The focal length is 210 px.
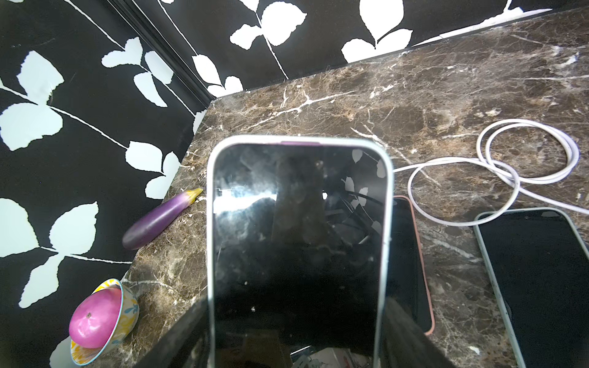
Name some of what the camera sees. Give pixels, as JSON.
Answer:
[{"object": "phone", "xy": [299, 239]}]

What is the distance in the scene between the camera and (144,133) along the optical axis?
53.0 centimetres

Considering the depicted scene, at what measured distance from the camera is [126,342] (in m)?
0.377

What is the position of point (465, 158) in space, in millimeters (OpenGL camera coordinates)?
(225, 36, -265)

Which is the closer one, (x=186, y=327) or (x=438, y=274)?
(x=186, y=327)

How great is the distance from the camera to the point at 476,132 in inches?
11.17

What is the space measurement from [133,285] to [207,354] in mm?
482

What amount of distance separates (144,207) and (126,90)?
0.269 meters

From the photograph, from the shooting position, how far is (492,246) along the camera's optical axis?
0.717 ft

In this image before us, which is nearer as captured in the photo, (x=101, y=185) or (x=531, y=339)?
(x=531, y=339)

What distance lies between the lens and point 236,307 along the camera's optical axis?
8.0 cm

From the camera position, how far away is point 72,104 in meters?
0.418

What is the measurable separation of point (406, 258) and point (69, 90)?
65.9 cm

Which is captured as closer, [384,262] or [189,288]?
[384,262]

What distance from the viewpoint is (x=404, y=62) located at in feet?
1.284

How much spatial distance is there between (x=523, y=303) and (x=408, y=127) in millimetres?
237

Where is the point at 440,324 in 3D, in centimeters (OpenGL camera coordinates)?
(15.7, -13.3, -21.6)

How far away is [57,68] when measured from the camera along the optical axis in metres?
0.399
